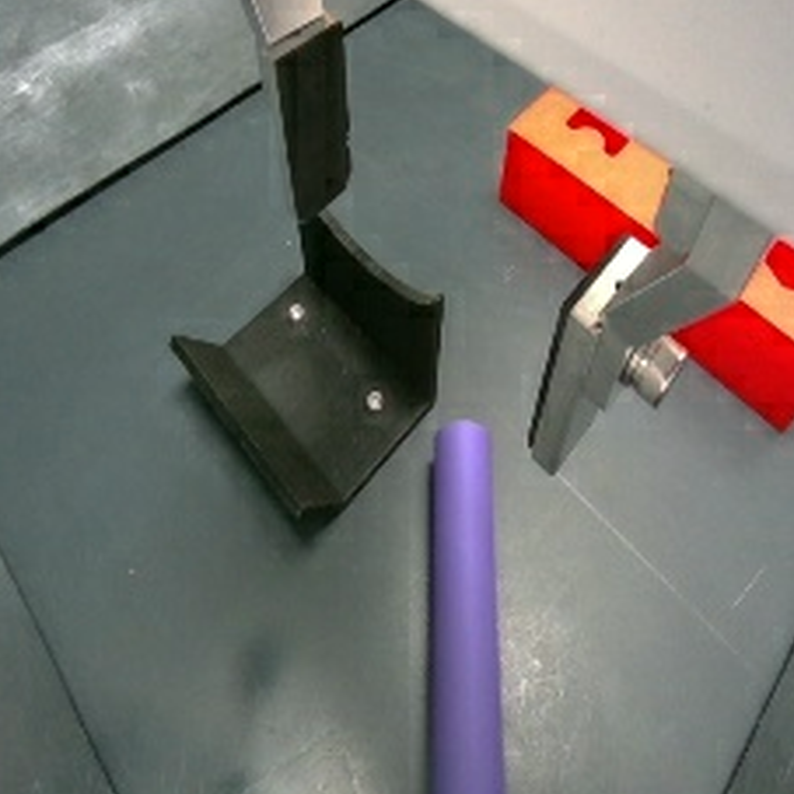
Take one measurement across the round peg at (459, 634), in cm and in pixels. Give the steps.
Actual size: about 3.3 cm
Endpoints: (428, 634), (498, 634)
Size in pixels = 498 - 428 = 70 px
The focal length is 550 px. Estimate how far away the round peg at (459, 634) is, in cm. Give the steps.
Distance from the camera = focal length * actual size / size in pixels = 550 * 3.3 / 70 = 25.9 cm
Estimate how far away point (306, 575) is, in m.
0.30
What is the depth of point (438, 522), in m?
0.28
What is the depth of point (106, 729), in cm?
26.2
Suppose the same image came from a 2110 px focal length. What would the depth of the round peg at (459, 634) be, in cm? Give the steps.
Distance from the camera = focal length * actual size / size in pixels = 2110 * 3.3 / 70 = 99.5 cm
